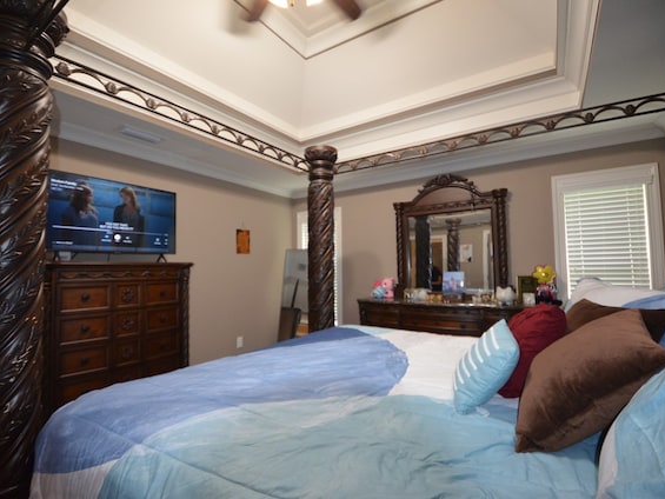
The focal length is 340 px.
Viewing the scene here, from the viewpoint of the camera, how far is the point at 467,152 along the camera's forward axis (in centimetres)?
362

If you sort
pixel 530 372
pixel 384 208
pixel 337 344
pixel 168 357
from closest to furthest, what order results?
pixel 530 372
pixel 337 344
pixel 168 357
pixel 384 208

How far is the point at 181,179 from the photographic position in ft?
12.0

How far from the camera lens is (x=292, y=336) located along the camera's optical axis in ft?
14.8

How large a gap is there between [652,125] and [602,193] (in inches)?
24.9

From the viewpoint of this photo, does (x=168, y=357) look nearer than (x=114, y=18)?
No

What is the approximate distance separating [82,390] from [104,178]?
179 cm

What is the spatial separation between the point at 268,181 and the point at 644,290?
3889 mm

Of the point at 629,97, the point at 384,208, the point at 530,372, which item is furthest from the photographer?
the point at 384,208

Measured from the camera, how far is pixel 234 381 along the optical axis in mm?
1296

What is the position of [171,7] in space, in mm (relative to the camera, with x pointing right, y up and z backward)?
(-1136, 1699, -2344)

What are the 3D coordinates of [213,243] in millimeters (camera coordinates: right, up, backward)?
(-1402, 77, -3937)

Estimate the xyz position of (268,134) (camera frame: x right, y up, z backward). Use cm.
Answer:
(-68, 122, -358)

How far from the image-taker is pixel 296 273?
4.67 m

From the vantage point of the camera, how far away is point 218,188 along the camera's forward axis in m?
4.03

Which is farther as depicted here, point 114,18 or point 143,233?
point 143,233

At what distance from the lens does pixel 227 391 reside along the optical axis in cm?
119

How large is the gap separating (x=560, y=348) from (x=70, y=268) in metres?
2.81

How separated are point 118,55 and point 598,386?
3.00 m

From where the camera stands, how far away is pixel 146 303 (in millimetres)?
2786

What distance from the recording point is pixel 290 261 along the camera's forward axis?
15.5ft

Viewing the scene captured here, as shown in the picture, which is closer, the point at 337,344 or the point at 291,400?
the point at 291,400

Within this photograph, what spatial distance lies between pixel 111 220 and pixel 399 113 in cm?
279
